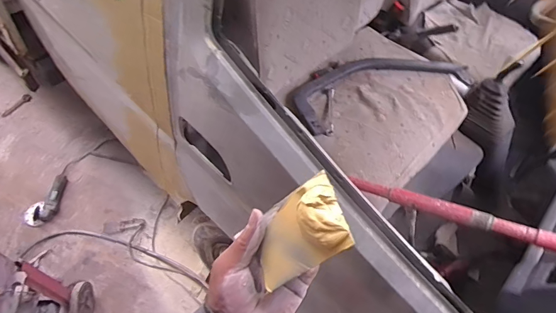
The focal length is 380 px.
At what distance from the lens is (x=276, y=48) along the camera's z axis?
1.01 m

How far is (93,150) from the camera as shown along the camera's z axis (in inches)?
100.89

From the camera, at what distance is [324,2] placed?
109.6cm

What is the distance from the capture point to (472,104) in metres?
1.36

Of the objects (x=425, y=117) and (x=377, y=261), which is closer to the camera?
(x=377, y=261)

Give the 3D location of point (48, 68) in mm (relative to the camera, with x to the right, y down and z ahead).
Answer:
(-1417, -545, 2342)

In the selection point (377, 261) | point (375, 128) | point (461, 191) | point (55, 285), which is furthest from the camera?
point (55, 285)

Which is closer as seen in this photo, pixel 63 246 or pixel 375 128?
pixel 375 128

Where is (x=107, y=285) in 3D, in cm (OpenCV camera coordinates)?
(-89.3, 67.2, 198.6)

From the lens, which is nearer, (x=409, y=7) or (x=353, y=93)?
(x=353, y=93)

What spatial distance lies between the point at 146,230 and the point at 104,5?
1.40 meters

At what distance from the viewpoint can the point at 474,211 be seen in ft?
2.71

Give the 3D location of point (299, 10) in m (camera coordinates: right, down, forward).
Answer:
(0.057, -0.396, 1.028)

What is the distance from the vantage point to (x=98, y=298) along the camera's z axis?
77.00 inches

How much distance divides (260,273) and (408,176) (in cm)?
79.4

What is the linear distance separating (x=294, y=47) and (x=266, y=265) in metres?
0.82

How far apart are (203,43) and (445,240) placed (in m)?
1.10

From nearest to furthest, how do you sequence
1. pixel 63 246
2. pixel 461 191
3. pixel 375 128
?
pixel 375 128 → pixel 461 191 → pixel 63 246

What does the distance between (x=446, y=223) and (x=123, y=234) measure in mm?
1675

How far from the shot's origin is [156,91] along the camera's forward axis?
1090 mm

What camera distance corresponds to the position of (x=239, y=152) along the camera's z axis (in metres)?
0.95

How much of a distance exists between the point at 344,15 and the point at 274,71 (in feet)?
1.09

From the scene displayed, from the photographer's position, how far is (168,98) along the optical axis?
1057mm
